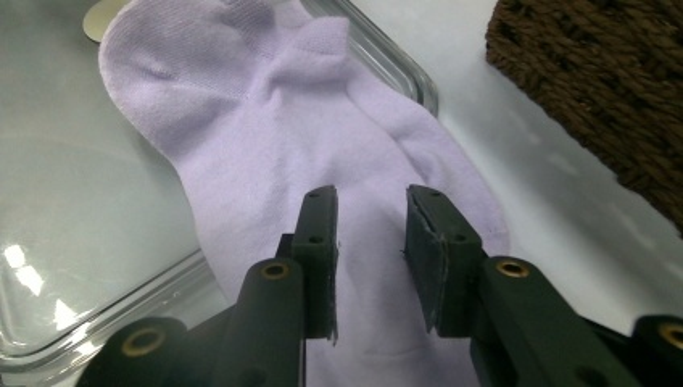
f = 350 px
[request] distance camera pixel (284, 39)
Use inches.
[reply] ~5.1 in
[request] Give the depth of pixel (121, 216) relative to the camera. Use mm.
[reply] ~138 mm
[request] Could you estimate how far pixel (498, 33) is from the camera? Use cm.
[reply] ~15.2 cm
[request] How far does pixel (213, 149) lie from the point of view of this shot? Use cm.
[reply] ~12.0 cm
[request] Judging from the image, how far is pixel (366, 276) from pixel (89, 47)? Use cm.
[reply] ~18.6 cm
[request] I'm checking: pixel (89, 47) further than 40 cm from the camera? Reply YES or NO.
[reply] NO
